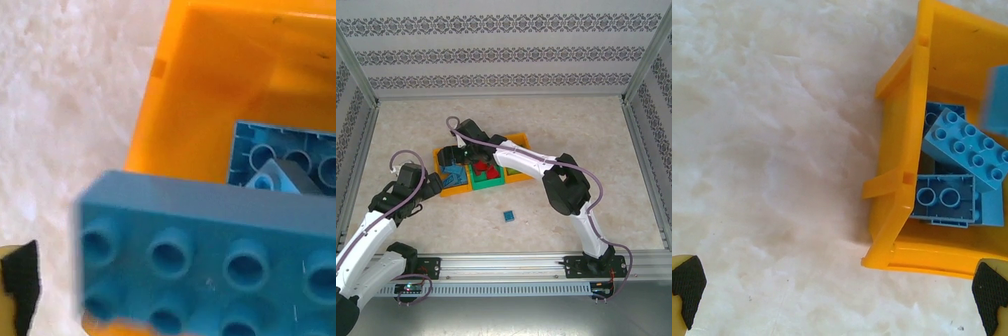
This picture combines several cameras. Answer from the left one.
How much should the end effector move right or left, up or down, and forward or back to get to the light blue lego at x=223, y=257?
5mm right; 9mm up; 7mm back.

